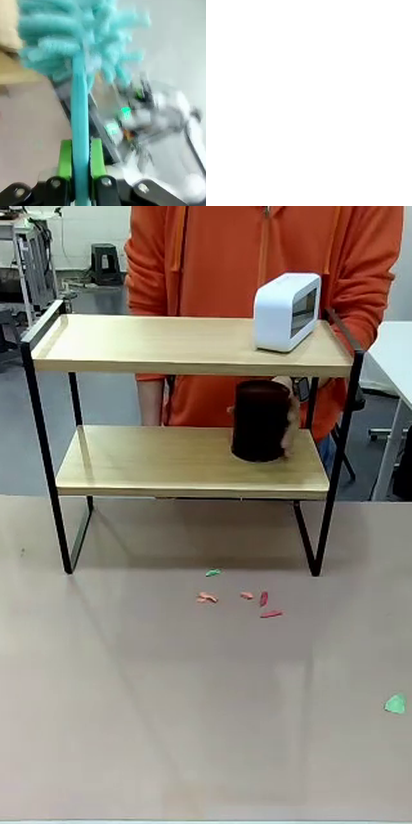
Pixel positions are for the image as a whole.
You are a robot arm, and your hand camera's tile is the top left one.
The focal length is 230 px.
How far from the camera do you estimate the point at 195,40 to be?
255.7cm

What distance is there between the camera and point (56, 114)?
114.8 centimetres

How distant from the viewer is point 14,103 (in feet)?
2.88

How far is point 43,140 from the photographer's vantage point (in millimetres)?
958

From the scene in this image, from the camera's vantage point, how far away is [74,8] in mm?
117

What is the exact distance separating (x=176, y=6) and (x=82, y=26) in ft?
9.02

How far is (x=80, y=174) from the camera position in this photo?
0.12m

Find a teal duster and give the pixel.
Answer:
(72, 3)

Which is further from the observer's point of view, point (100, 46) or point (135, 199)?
point (100, 46)

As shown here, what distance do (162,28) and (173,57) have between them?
38.4 centimetres

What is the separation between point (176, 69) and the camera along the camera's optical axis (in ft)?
8.93

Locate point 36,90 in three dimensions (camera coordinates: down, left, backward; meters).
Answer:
(-0.062, 0.327, -1.073)

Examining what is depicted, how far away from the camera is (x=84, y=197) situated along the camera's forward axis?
12.1 cm

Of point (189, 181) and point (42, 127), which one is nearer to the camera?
point (189, 181)

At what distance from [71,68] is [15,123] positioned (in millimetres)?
785

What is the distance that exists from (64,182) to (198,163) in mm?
947

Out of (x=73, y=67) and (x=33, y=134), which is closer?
(x=73, y=67)

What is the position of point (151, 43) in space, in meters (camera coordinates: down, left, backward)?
(-0.724, -0.617, -2.691)
